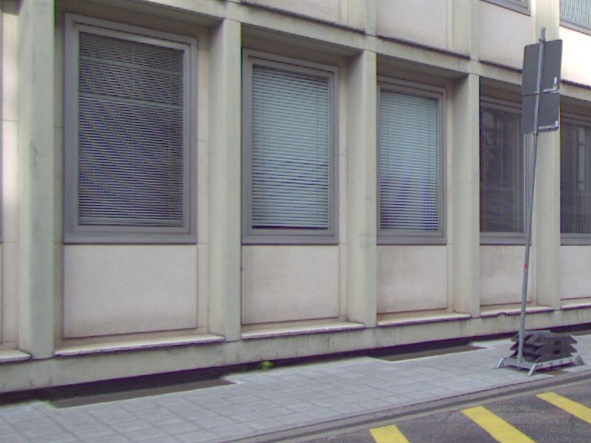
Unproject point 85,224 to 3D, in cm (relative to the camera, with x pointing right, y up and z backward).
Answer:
(-207, -3, -817)

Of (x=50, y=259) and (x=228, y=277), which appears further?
(x=228, y=277)

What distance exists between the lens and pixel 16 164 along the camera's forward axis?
7.92 metres

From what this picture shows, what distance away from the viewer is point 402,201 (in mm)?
10499

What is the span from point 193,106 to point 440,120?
12.6ft

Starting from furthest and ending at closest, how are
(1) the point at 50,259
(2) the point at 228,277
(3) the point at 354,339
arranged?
(3) the point at 354,339, (2) the point at 228,277, (1) the point at 50,259

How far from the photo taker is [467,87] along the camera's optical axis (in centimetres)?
1085

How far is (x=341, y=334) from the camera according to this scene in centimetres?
943

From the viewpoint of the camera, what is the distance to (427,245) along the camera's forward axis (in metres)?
10.7

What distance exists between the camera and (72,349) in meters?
7.73

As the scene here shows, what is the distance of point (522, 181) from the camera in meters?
12.1

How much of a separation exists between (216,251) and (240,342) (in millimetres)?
1029

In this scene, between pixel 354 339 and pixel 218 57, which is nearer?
pixel 218 57

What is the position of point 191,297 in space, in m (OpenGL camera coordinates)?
(-1.12, -0.83, -8.76)

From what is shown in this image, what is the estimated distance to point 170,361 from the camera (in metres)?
8.25

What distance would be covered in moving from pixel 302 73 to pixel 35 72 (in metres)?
3.22

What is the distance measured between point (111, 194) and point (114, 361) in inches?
66.7

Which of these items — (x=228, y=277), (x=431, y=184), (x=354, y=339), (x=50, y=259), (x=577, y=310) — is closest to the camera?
(x=50, y=259)

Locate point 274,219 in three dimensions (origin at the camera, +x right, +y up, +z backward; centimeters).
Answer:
(-23, 2, -938)

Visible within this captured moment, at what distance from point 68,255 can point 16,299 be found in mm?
614

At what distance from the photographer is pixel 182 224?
874 cm

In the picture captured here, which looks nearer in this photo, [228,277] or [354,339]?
[228,277]

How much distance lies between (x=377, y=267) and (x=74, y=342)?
3951 millimetres
